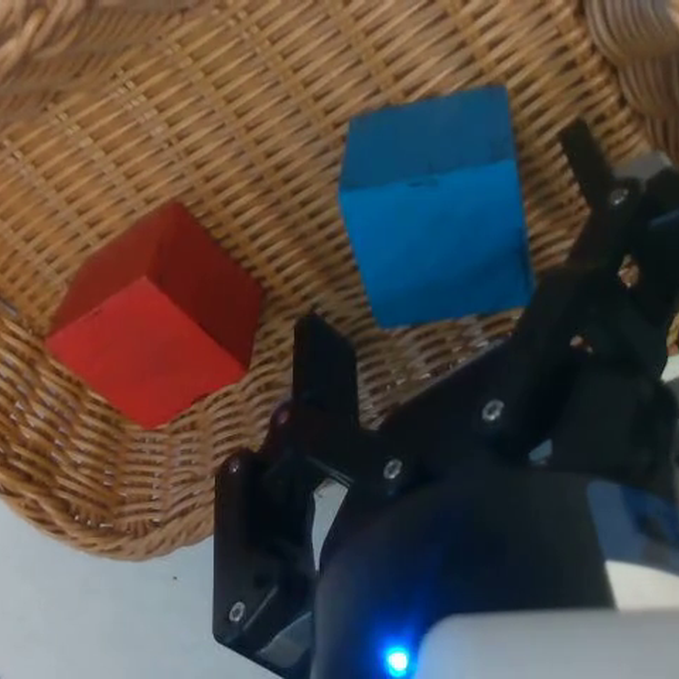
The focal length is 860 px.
Query: Going sideways from the left border of the picture to the red block near (154,324), would the path cross the blue block near (429,180)'s horizontal position?
Result: No
Query: If you trim the photo inward from its left edge, which gets cut off first, the blue block near (429,180) or the red block near (154,324)?
Result: The red block
